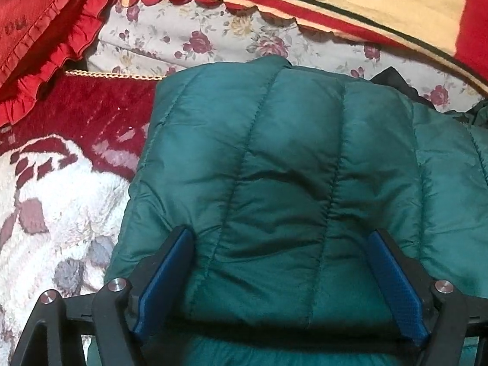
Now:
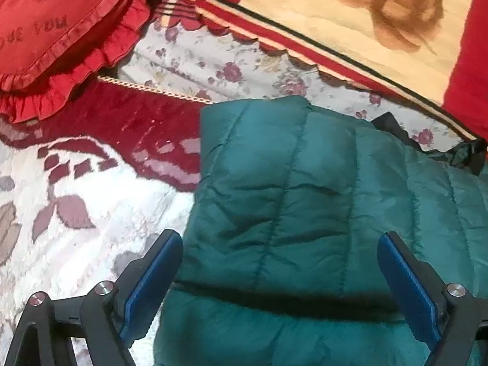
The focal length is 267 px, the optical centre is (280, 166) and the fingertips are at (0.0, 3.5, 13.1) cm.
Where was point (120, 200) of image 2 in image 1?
[72, 199]
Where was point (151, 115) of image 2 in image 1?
[117, 102]
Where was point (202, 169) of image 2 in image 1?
[141, 157]
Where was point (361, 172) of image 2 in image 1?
[349, 145]
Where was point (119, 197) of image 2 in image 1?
[72, 197]
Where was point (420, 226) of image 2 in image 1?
[433, 218]
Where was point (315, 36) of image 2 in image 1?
out of view
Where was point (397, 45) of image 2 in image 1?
out of view
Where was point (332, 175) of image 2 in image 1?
[305, 154]
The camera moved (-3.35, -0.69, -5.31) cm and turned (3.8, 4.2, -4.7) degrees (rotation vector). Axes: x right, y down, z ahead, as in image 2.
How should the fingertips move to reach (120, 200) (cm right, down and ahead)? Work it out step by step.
Match in image 1: (72, 199)
Lens distortion: too large to triangulate
Depth by eye ≈ 19.3 cm
Right of the camera ≈ -13.4 cm
Down from the camera ≈ 2.8 cm
From the fingertips = (right, down, depth) − fingertips = (-13.4, 2.8, 19.3) − (0.0, 3.5, 13.1) = (-13.4, -0.7, 6.2) cm
Between the fingers? no
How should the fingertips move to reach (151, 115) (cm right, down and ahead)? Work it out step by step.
Match in image 1: (117, 102)
Lens distortion: too large to triangulate
Depth by eye ≈ 28.2 cm
Right of the camera ≈ -15.0 cm
Down from the camera ≈ -5.9 cm
From the fingertips = (right, down, depth) − fingertips = (-15.0, -5.9, 28.2) − (0.0, 3.5, 13.1) = (-15.0, -9.4, 15.1) cm
Between the fingers? no
